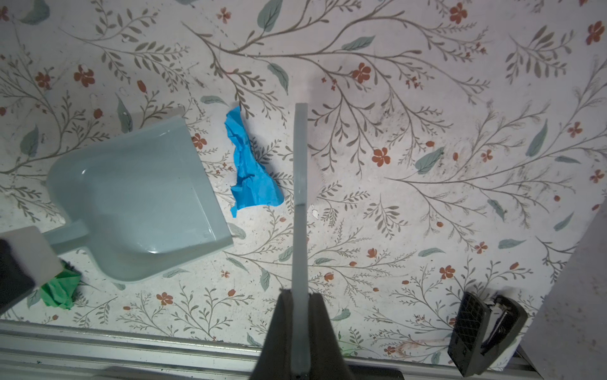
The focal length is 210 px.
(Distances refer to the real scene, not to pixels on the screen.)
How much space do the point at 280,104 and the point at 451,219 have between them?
21.8 centimetres

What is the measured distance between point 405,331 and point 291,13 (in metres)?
0.363

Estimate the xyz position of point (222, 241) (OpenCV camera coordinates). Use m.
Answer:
(-0.088, 0.058, 0.235)

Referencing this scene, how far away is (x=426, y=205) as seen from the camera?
0.230 meters

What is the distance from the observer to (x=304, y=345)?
0.239 feet

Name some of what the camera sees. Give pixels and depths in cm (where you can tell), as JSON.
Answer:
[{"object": "crumpled blue paper scrap", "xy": [251, 174], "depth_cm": 21.0}, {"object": "thin pale blue sweeping blade", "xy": [300, 197]}, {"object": "black clip", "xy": [486, 332], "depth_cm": 24.8}]

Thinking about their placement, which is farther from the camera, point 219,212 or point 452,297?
point 452,297

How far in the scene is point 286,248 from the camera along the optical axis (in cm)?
24.0

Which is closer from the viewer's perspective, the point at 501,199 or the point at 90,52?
the point at 90,52

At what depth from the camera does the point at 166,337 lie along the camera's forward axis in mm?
272

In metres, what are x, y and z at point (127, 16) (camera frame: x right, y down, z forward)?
(-0.143, -0.129, 0.174)

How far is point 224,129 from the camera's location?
202mm

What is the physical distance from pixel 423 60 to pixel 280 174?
6.39 inches

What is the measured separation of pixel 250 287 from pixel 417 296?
0.208 m

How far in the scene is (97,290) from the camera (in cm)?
24.8

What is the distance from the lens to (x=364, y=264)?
25.0 cm

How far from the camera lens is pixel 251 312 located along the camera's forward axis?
26.4cm

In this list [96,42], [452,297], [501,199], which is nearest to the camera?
[96,42]
